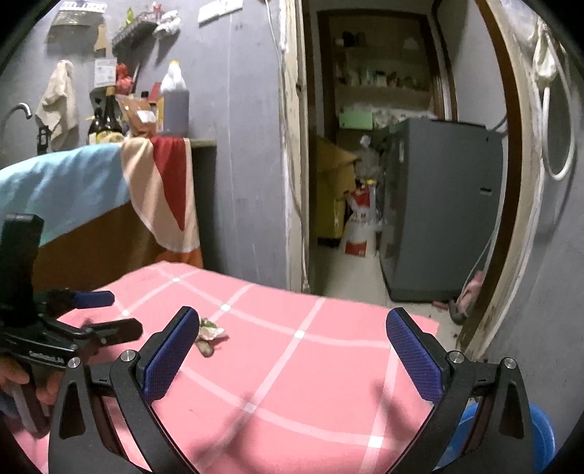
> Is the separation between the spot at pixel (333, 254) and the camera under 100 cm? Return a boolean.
False
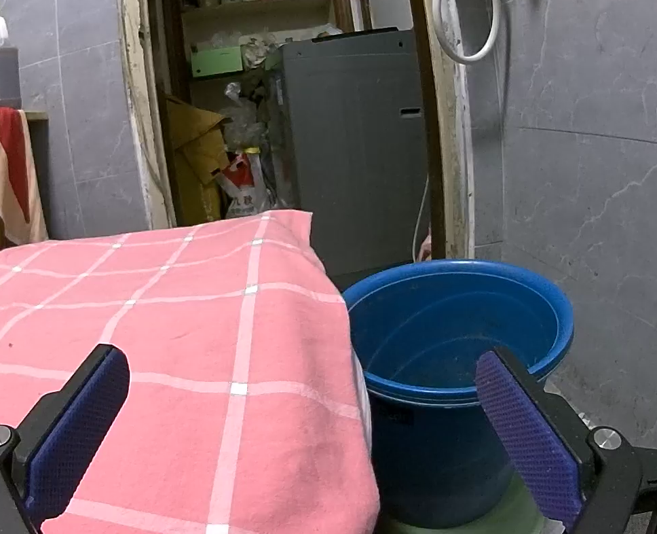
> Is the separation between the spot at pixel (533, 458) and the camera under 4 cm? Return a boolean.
False
